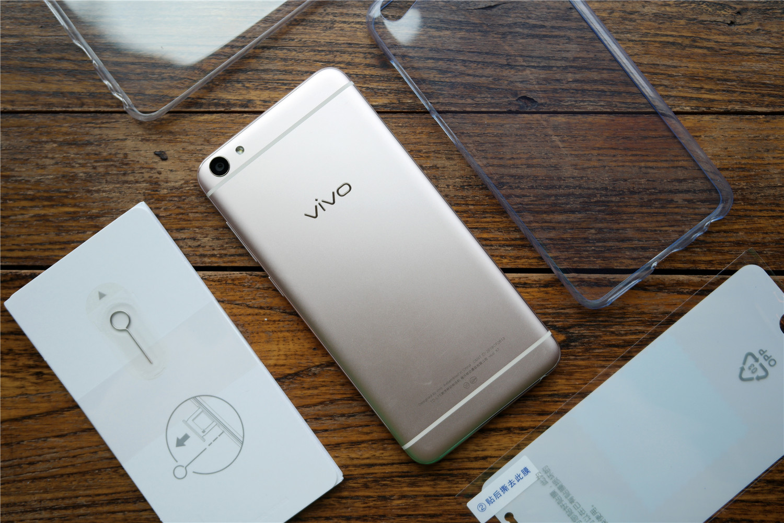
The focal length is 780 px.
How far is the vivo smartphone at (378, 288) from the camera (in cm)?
30.2
